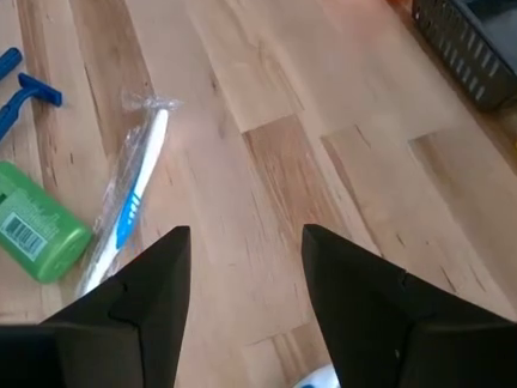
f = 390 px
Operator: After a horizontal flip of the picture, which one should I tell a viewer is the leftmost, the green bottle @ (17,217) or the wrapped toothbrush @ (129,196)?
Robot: The wrapped toothbrush
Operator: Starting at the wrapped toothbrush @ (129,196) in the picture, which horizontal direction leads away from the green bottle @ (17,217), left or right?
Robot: Right
